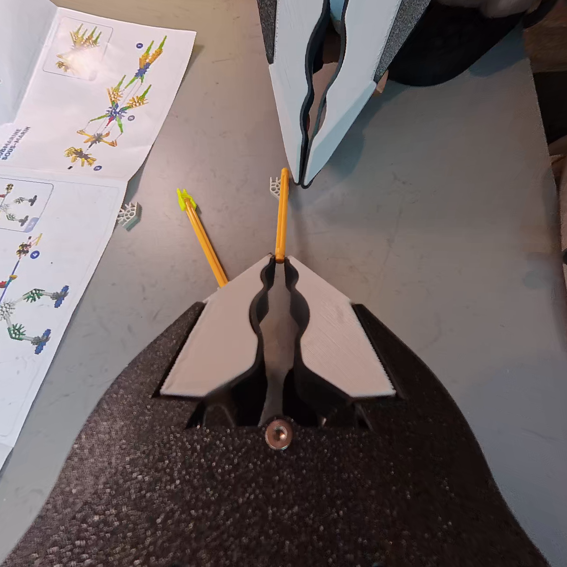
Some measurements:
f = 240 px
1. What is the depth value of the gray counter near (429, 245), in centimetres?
around 17 cm
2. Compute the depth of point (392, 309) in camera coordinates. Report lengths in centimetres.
around 15 cm
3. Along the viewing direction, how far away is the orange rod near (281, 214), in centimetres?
around 16 cm
